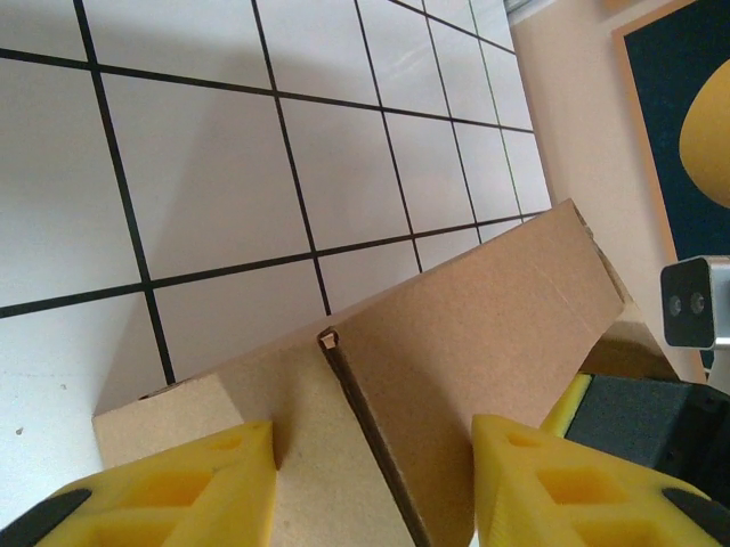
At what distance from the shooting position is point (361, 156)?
0.317 meters

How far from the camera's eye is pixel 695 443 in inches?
6.71

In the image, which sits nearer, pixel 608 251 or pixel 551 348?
pixel 551 348

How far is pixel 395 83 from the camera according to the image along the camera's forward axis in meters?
0.361

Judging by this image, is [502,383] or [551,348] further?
[551,348]

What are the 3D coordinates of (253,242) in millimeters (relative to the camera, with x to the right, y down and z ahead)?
(-59, -18, 244)

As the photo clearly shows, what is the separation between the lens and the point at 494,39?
0.516 m

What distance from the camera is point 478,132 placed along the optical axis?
1.474ft

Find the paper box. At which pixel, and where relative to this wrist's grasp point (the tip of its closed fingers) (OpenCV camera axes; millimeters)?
(491,331), offset (30, -21, 18)

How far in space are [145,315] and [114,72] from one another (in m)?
0.112

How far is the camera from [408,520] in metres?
0.077

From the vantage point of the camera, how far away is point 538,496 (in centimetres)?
6.2

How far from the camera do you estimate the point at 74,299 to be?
180 millimetres

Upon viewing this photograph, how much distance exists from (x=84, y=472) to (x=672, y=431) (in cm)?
22.4

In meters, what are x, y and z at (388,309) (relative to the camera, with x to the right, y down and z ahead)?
(0.005, 0.007, 0.091)

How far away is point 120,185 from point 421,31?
0.316 meters

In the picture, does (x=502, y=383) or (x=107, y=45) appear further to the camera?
(x=107, y=45)
